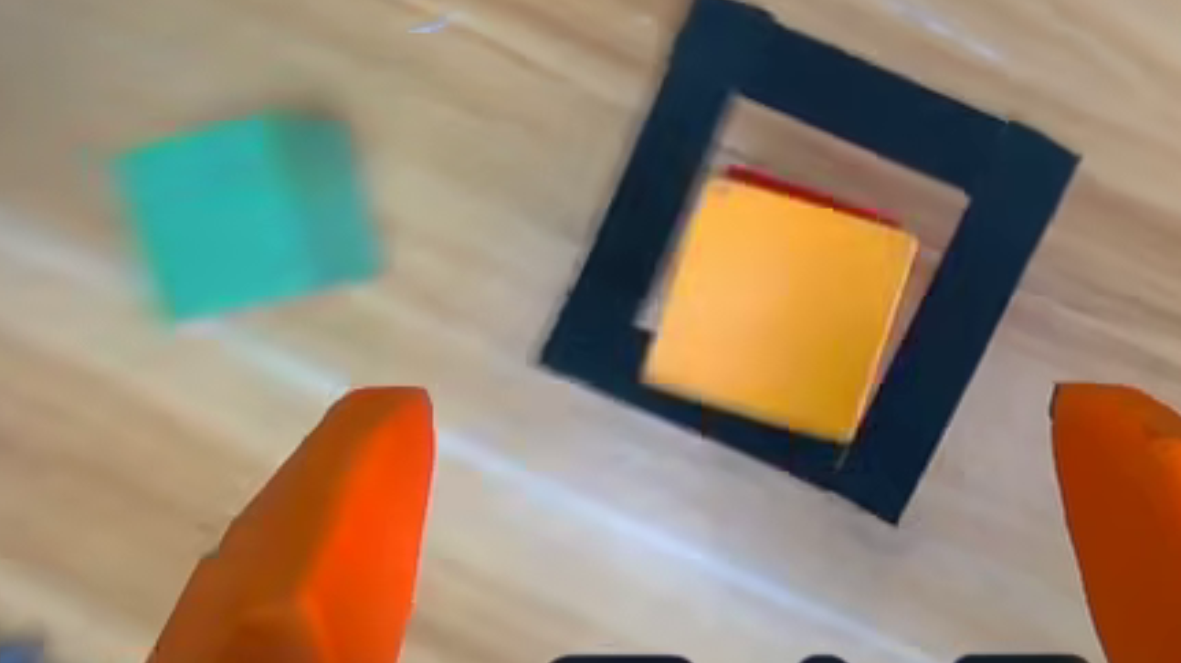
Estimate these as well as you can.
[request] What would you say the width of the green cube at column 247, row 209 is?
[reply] 2.1 inches
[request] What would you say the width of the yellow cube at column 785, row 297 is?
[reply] 1.6 inches
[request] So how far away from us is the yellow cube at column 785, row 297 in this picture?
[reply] 7.4 inches
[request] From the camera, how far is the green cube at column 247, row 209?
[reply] 9.4 inches
